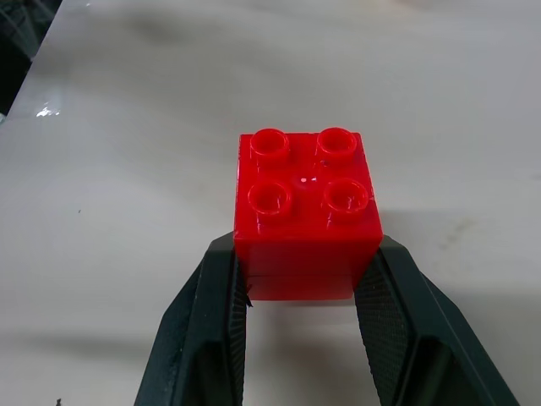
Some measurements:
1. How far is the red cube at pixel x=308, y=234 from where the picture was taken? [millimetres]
The depth is 71 millimetres.
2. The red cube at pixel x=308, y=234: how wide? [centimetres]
3.1 centimetres, roughly.
